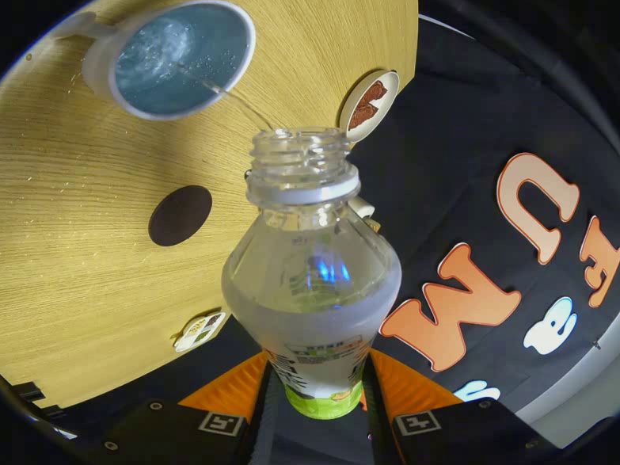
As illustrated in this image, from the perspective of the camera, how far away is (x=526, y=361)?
49.8 centimetres

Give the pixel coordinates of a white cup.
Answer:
[169, 59]

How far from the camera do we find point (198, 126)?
0.824ft

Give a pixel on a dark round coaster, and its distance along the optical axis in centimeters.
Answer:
[180, 215], 33.2 centimeters

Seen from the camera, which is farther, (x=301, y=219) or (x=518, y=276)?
(x=518, y=276)

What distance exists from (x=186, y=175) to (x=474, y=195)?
64.3 cm

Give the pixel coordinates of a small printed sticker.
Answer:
(199, 330)

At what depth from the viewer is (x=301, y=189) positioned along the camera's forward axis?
67 millimetres

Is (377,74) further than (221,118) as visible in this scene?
Yes

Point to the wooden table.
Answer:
(70, 288)

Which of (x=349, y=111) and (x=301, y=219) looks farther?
(x=349, y=111)

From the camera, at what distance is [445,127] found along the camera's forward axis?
1.947 ft

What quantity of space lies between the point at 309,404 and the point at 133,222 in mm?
290

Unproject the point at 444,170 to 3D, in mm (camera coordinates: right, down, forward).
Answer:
(347, -189, 595)

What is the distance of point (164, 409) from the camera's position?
0.064 meters

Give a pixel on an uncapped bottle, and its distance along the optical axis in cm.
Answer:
(311, 280), 7.2 cm

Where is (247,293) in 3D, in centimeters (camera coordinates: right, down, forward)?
(-1.9, 2.1, 7.6)

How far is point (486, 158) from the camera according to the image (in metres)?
0.560

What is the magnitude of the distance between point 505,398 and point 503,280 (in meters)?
0.538

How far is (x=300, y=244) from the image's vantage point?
0.074m

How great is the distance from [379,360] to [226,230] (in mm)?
402

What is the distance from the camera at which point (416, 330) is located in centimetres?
60.3
